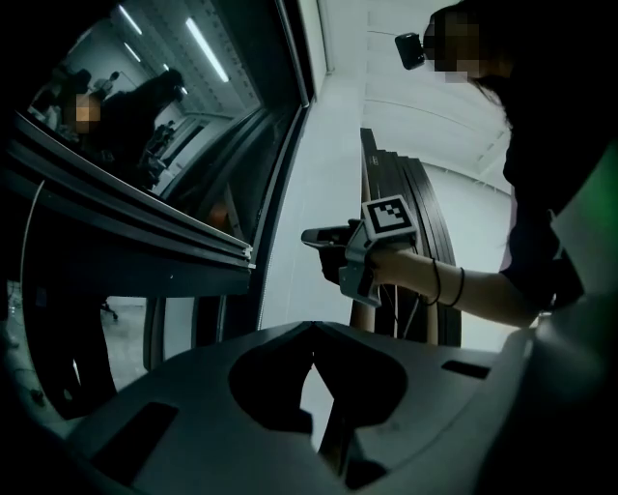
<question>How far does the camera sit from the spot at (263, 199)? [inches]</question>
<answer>About 16.2 inches</answer>
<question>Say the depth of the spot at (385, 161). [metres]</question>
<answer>About 0.653 metres</answer>
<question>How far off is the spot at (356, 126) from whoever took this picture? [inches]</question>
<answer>About 20.4 inches</answer>
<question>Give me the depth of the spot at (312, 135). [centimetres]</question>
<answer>About 52.5 centimetres</answer>
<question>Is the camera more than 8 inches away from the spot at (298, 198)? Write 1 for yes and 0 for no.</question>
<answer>1</answer>
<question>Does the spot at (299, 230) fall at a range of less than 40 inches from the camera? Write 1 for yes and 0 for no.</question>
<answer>1</answer>
